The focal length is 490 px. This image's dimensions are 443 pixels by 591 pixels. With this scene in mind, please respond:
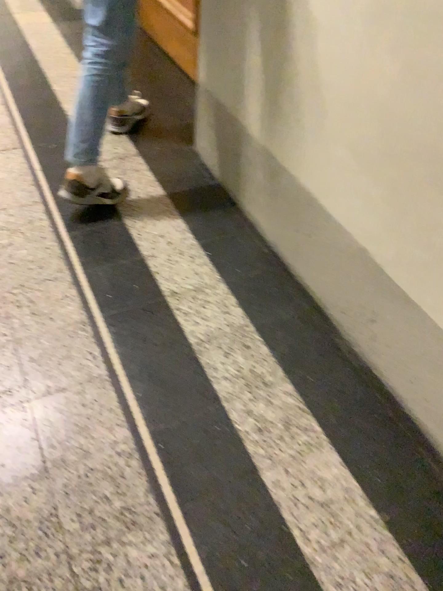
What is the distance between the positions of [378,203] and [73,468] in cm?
95

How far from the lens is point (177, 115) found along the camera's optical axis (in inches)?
92.5

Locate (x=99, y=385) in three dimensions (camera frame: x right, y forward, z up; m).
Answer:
(-0.32, 1.27, -0.25)

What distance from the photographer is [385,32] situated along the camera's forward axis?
1.04 m

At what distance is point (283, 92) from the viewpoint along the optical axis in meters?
1.47

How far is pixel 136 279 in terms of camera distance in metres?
1.55

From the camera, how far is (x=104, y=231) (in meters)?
1.72

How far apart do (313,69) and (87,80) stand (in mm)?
698

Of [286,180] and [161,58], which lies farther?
[161,58]

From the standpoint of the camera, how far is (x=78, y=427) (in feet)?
3.90

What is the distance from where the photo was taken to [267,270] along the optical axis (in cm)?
164

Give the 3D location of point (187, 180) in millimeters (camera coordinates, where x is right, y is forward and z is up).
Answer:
(-136, 1972, 439)

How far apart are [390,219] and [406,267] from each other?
121 mm

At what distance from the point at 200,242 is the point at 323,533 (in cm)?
99

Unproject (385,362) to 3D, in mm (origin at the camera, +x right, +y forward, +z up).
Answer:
(452, 1345, -201)

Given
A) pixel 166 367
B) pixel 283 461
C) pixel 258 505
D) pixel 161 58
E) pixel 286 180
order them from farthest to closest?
pixel 161 58, pixel 286 180, pixel 166 367, pixel 283 461, pixel 258 505

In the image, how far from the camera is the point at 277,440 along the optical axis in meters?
1.21

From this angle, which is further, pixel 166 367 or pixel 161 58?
pixel 161 58

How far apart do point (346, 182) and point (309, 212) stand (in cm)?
23

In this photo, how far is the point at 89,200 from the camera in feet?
5.70

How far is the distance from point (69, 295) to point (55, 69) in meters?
1.65

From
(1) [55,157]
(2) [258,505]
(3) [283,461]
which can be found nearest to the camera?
(2) [258,505]
